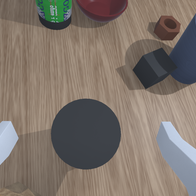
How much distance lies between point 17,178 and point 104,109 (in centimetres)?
12.6

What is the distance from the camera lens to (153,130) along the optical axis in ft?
0.694

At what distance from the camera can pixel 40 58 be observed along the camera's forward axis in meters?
0.222

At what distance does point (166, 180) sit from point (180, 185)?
0.019 metres

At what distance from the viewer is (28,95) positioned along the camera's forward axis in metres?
0.199

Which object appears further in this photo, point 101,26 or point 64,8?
point 101,26

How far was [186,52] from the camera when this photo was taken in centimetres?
20.6

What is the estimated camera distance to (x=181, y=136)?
21.6 cm

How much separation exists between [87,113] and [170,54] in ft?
0.659

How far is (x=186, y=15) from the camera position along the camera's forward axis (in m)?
0.323

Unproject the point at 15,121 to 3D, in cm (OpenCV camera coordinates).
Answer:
(-9.8, 2.8, 18.5)

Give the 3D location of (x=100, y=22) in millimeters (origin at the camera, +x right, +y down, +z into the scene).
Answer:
(4, -131, 270)

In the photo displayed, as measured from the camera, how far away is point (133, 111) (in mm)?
217

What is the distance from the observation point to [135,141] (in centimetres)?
20.2

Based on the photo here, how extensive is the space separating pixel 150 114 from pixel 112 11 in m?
0.195

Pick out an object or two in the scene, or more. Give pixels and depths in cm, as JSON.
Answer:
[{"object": "cylinder", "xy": [85, 134], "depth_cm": 10.9}, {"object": "nut", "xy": [165, 31], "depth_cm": 26.6}, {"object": "bowl", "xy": [102, 9], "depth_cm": 27.8}, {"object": "cube", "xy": [154, 68], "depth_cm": 20.5}]
